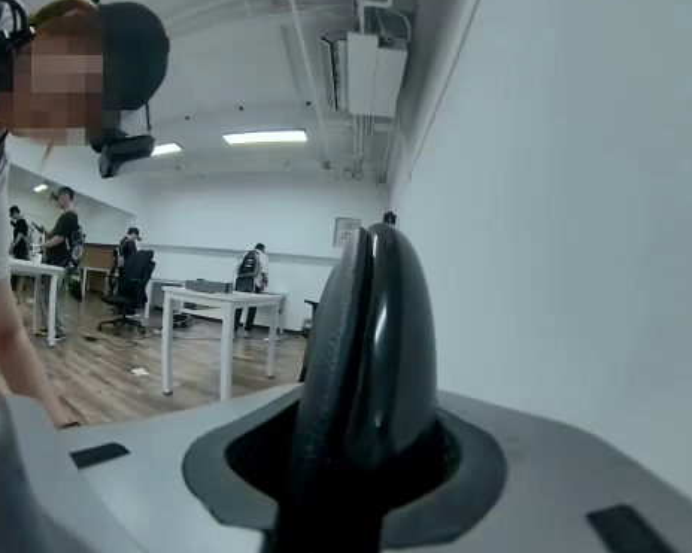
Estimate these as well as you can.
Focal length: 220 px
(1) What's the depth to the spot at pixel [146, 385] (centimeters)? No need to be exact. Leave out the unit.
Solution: 126
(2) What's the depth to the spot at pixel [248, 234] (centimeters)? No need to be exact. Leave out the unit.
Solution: 431
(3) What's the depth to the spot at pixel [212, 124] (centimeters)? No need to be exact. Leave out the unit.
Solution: 313
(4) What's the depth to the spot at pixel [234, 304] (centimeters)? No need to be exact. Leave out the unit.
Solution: 127
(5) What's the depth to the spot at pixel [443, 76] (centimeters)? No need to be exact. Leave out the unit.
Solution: 106
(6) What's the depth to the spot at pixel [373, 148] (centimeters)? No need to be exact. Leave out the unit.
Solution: 338
